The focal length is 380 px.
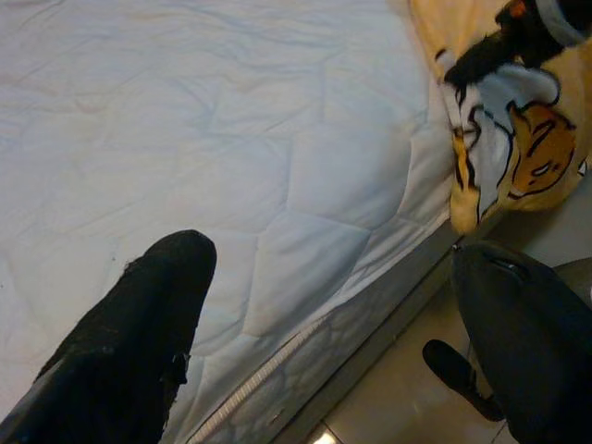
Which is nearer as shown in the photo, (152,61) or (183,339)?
(183,339)

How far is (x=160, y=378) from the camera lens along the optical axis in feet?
0.23

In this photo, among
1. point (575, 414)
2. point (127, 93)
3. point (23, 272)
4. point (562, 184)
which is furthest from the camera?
point (562, 184)

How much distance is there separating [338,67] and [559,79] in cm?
25.0

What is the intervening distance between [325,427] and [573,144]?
2.172ft

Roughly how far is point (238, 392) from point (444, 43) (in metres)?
0.41

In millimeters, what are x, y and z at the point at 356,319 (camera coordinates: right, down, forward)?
(66, 108, 434)

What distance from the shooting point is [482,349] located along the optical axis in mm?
83

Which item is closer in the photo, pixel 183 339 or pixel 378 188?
pixel 183 339

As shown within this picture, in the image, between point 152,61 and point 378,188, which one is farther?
point 152,61

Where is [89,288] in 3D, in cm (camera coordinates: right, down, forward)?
(-17.4, 5.1, 31.0)

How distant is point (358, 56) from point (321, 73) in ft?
0.15

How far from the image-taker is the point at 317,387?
19.35 inches

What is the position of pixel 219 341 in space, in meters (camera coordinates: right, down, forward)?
(-0.064, 0.093, 0.304)

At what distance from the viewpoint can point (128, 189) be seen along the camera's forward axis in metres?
0.36

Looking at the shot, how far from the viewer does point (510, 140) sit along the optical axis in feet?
1.34

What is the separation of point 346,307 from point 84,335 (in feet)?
1.13

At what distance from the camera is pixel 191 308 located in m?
0.08

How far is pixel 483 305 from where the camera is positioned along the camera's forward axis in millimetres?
85

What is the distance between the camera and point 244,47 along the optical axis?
449 mm

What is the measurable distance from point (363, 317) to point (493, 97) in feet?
0.92

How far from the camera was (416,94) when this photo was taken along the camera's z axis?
390 mm

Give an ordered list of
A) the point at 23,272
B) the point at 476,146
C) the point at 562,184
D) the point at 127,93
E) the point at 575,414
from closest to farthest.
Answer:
the point at 575,414
the point at 23,272
the point at 476,146
the point at 127,93
the point at 562,184
